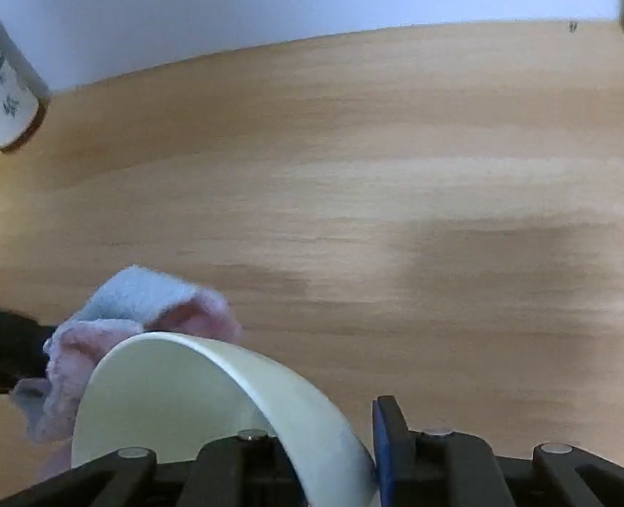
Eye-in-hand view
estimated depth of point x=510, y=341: 24.3 cm.
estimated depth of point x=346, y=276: 29.3 cm.
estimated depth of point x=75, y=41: 45.0 cm.
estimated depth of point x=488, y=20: 35.4 cm.
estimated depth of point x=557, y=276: 25.0 cm.
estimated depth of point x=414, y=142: 32.2 cm.
